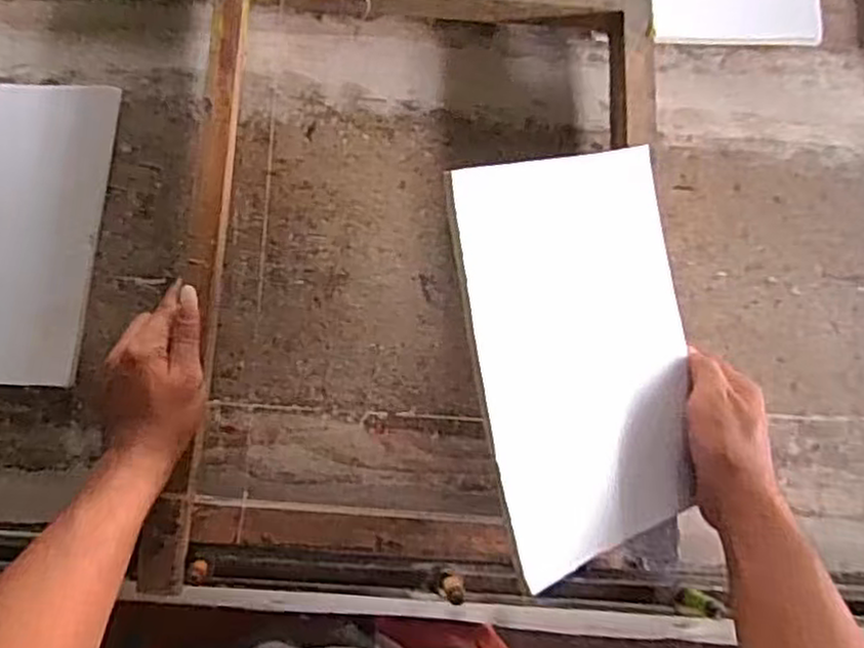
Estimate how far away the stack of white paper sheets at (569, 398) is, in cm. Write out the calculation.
Opposite edges: (574, 156), (645, 563)
Actual span ~ 29.0 cm
Span in the image = sqrt((645 - 574)**2 + (563 - 156)**2) = 413 px
Focal length ~ 730 px
Distance from the camera = focal length * actual span / span in the image = 730 * 29.0 / 413 = 51.3 cm
